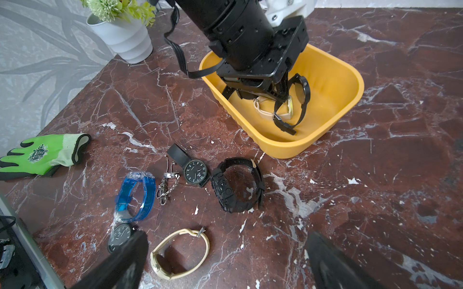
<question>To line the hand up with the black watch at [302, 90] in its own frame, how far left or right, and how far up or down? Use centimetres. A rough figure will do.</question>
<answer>It's 11 centimetres to the right and 5 centimetres up in the gripper's frame.</answer>
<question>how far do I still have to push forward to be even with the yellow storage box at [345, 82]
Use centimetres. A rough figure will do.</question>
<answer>Roughly 19 centimetres ahead of the tips.</answer>
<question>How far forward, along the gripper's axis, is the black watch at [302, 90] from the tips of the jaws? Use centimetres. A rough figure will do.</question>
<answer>Roughly 19 centimetres ahead of the tips.</answer>
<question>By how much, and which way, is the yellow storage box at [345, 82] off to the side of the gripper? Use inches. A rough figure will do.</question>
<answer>7 inches to the right, more or less.</answer>
